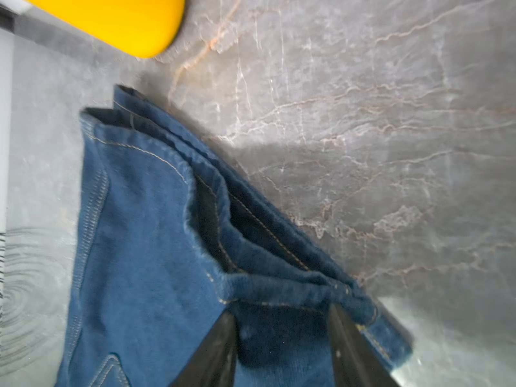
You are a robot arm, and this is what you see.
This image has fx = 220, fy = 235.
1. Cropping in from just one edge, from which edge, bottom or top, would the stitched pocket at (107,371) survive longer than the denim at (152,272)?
top
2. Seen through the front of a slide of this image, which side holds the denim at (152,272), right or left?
left
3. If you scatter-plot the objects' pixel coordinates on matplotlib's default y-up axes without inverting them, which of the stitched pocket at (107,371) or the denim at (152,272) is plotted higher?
the stitched pocket
